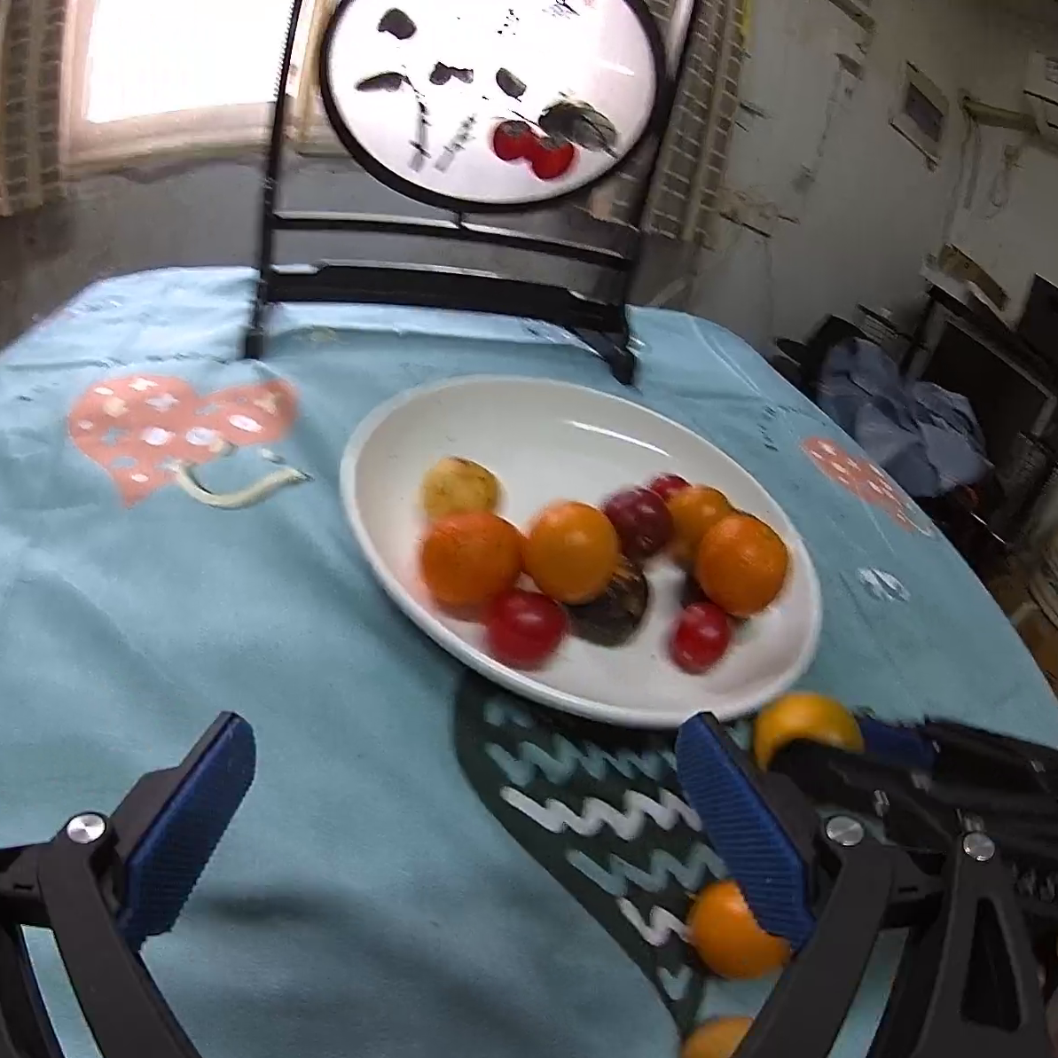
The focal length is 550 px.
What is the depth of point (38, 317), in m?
0.828
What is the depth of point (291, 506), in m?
0.266
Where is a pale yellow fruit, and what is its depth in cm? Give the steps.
Pixel: (456, 486)
Endpoints: (420, 493), (496, 480)
Size in the image = sqrt((496 - 420)**2 + (493 - 480)**2) = 77 px
Real size ~ 3.6 cm
Distance = focal length * real size / size in the image = 550 * 3.6 / 77 = 25.7 cm
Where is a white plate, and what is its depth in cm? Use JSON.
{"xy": [554, 442], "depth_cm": 34.7}
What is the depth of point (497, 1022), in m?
0.122
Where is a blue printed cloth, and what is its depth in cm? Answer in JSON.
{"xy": [8, 642], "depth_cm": 17.2}
